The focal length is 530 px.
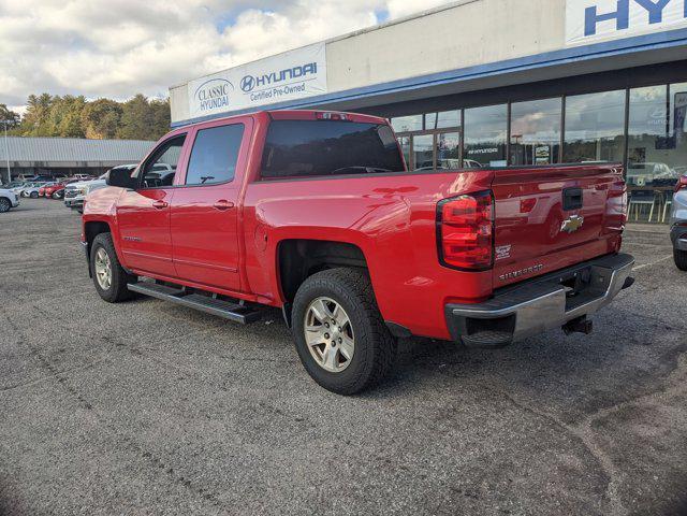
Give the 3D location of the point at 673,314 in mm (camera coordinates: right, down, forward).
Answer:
(3328, 568, 5379)

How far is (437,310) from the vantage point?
3102mm

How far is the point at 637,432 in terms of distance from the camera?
3.14 metres

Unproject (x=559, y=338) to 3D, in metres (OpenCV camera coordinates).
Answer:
(1.95, 0.72, 4.82)

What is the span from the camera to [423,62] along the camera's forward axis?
47.2 ft

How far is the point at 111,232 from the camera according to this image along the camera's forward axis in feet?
20.9

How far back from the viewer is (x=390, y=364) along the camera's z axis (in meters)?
3.64

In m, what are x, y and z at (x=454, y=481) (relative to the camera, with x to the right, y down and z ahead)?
(0.57, 1.14, 2.72)

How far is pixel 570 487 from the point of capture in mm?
2643

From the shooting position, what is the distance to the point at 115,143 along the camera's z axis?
6750 cm

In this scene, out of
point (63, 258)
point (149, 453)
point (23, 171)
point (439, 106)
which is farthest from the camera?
point (23, 171)

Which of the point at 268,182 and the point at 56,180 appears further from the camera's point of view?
the point at 56,180

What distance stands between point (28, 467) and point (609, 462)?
317cm

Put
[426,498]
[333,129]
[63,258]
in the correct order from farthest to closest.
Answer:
[63,258], [333,129], [426,498]

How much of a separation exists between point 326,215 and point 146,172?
9.93ft

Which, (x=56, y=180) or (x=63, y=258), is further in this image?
(x=56, y=180)

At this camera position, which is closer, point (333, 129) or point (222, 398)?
point (222, 398)

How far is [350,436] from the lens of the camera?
319 cm

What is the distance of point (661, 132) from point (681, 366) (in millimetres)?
10121

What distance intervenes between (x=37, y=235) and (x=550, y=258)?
14.6 meters

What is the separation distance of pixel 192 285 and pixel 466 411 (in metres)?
2.84

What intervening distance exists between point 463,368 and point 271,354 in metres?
1.62

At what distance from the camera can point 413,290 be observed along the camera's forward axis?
10.4 feet
